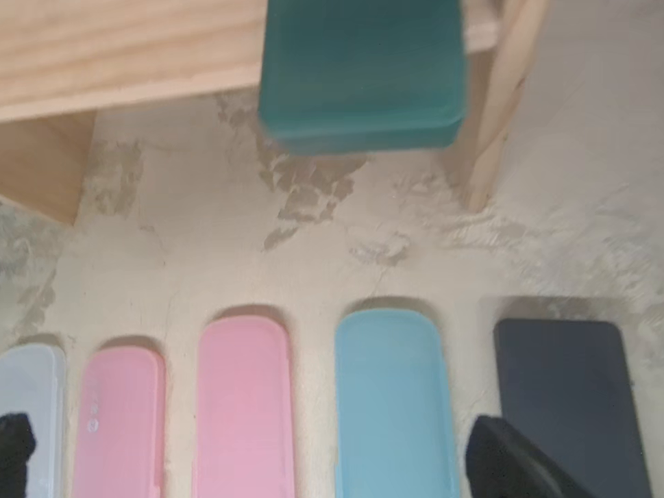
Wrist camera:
Distance of the spot at (593, 66) from the lens in inches?
15.5

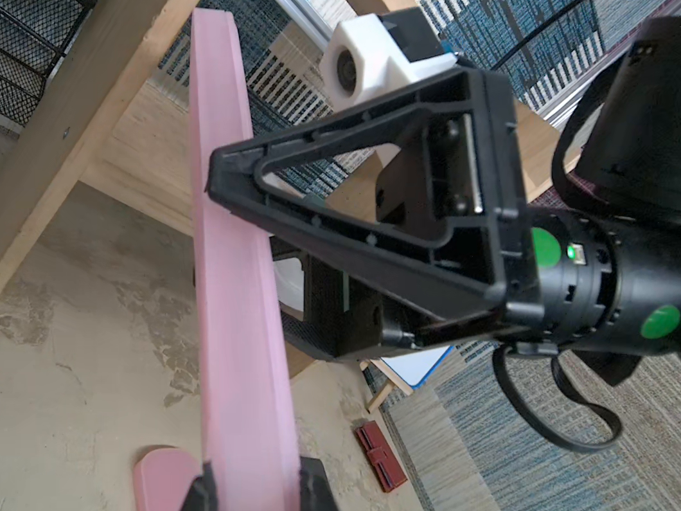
Distance of the spot at (226, 295) from the lens in inches?
4.1

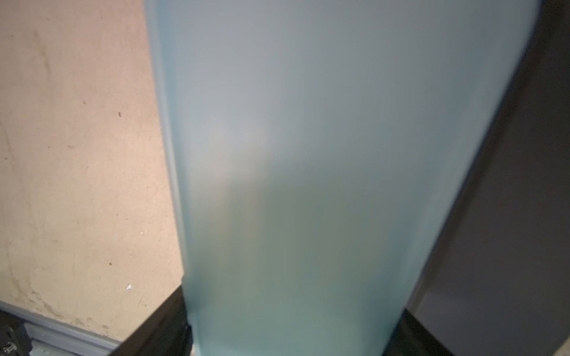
Distance of the spot at (161, 150) from the lens in inches?
5.3

